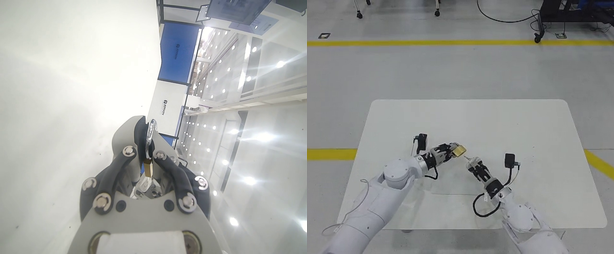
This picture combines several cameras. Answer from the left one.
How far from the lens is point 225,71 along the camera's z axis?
15.175 ft

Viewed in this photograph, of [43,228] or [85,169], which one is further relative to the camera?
[85,169]

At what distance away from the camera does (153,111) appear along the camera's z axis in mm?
3111

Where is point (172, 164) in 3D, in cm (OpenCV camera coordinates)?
(1.7, 2.7, 8.2)

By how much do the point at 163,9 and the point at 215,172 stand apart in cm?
568.4

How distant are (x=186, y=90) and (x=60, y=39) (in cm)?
311.2

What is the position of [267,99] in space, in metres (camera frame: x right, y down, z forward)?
(3.109, -0.719, 2.820)

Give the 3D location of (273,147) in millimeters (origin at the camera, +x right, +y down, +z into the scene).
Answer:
(2959, 498, 2526)

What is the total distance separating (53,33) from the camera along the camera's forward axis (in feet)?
0.273

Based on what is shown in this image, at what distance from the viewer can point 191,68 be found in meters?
2.855

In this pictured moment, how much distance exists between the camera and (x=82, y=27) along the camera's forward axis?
0.355 feet

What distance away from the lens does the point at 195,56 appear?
9.335 feet

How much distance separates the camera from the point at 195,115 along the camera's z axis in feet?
21.821

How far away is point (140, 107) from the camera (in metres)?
0.454

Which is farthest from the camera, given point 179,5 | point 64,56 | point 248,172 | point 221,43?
point 221,43

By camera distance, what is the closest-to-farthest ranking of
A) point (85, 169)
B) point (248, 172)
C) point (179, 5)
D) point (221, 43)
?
point (85, 169), point (179, 5), point (248, 172), point (221, 43)

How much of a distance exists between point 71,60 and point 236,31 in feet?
12.782

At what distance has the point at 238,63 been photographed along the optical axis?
387.4 cm

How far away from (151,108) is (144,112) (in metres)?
2.597

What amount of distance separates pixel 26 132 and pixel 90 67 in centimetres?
9.4

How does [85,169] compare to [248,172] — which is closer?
[85,169]

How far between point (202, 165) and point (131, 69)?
6.452 m

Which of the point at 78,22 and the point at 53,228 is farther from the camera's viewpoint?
the point at 53,228
